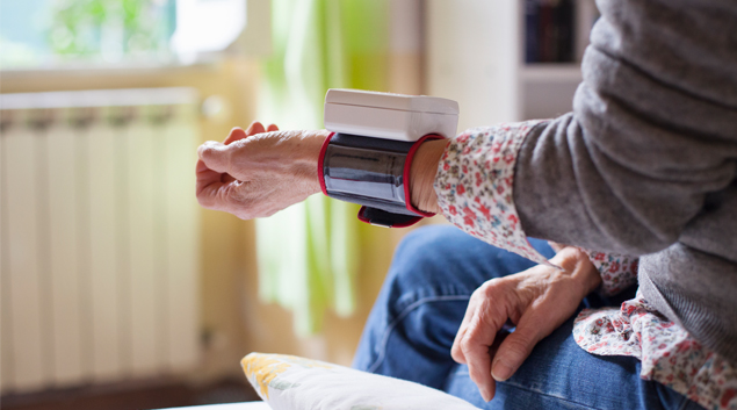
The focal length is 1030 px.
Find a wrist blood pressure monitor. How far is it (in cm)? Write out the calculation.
Location: (380, 150)
Edge pixels: (359, 218), (404, 95)
Apparent size = sqrt((404 - 359)^2 + (218 - 95)^2) = 131 px
Real size ≈ 7.9 cm
Depth = focal length * real size / apparent size = 1030 * 7.9 / 131 = 62.1 cm
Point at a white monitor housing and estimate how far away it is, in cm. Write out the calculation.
Location: (389, 115)
Edge pixels: (325, 110), (457, 120)
Apparent size = sqrt((457 - 325)^2 + (120 - 110)^2) = 132 px
Real size ≈ 8.0 cm
Depth = focal length * real size / apparent size = 1030 * 8.0 / 132 = 62.4 cm
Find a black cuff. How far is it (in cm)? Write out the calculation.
Location: (371, 177)
Edge pixels: (323, 144), (432, 215)
Apparent size = sqrt((432 - 323)^2 + (215 - 144)^2) = 130 px
Real size ≈ 7.8 cm
Depth = focal length * real size / apparent size = 1030 * 7.8 / 130 = 61.8 cm
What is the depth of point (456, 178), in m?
0.58
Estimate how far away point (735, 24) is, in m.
0.51
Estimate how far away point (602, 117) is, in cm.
53.4
